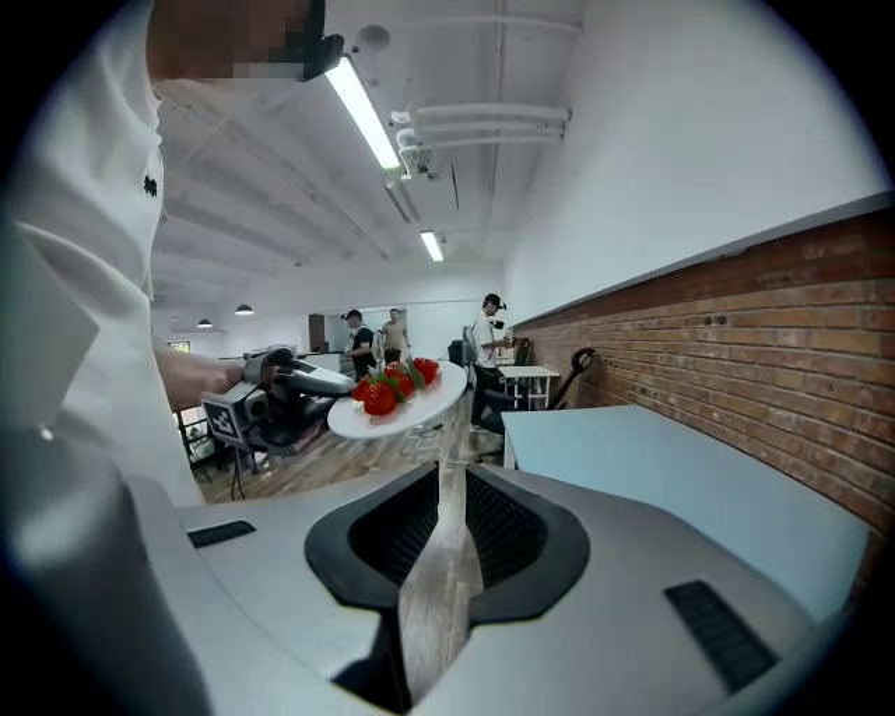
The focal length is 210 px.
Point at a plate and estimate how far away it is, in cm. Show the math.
Pixel: (418, 406)
Edge pixels: (333, 433), (466, 382)
Span in the image = sqrt((466 - 333)^2 + (433 - 382)^2) = 142 px
Real span ≈ 14.1 cm
Distance from the camera = focal length * real span / span in the image = 210 * 14.1 / 142 = 20.9 cm
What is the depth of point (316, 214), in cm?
260.9
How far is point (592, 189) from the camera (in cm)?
94.8
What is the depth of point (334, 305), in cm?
468.0
